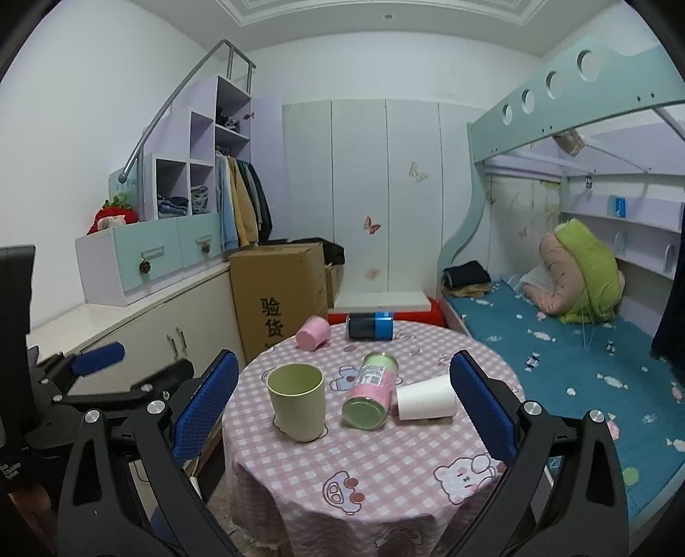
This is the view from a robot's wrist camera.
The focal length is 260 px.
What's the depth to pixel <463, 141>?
1.64 m.
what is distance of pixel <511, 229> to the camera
1.75 m.
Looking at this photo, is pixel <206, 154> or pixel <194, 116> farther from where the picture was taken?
Pixel <206, 154>.
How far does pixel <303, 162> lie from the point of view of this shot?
1.81 m.
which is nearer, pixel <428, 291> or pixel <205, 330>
Pixel <205, 330>.
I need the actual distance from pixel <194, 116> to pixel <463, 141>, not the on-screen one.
1.81 m.
